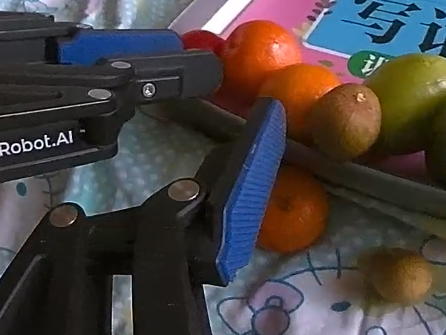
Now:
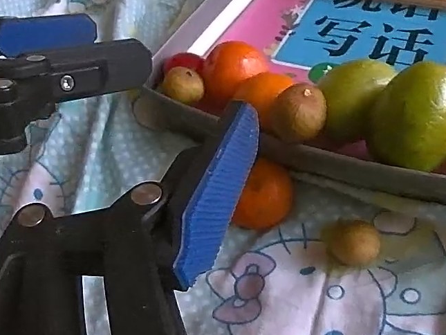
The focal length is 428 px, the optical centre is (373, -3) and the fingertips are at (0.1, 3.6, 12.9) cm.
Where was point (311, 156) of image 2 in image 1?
[357, 176]
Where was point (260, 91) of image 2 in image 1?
[294, 88]
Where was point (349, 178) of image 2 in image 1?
[396, 199]
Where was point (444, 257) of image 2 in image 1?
out of view
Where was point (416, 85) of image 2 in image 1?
out of view
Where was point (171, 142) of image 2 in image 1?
[181, 137]
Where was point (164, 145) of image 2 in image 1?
[172, 141]
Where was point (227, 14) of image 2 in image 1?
out of view
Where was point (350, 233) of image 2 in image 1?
[398, 268]
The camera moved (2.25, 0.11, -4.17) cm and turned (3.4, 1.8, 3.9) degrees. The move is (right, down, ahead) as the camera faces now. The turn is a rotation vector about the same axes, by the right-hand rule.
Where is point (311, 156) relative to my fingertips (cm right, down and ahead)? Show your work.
Same point in image 1: (357, 176)
Lens distortion: noticeable, but triangulation still works here
Without the rotation = (357, 176) rotated by (-3.4, -1.8, -3.9) degrees = (356, 208)
Shift in y = 208 - 156 = 52 px
Pixels from centre = 208 - (-3) = 211 px
Depth = (focal length * move down - pixels from centre * move ahead) / shift = (428 * 0.11 - 211 * (-4.17)) / 52 = (47.08 - (-879.87)) / 52 = 926.95 / 52 = 17.8 cm
Right of the camera ≈ -2.7 cm
Down from the camera ≈ 7.0 cm
From the fingertips = (right, down, depth) - fingertips = (-2.7, 7.0, 17.8) - (0.1, 3.6, 12.9) = (-2.8, 3.4, 4.9) cm
If I closed now, would that point be between the fingertips? no
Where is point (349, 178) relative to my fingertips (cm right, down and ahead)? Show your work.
Same point in image 1: (396, 199)
Lens distortion: too large to triangulate
Depth ≈ 18.8 cm
Right of the camera ≈ -1.1 cm
Down from the camera ≈ 8.5 cm
From the fingertips = (right, down, depth) - fingertips = (-1.1, 8.5, 18.8) - (0.1, 3.6, 12.9) = (-1.2, 4.9, 5.9) cm
If I closed now, would that point be between the fingertips? no
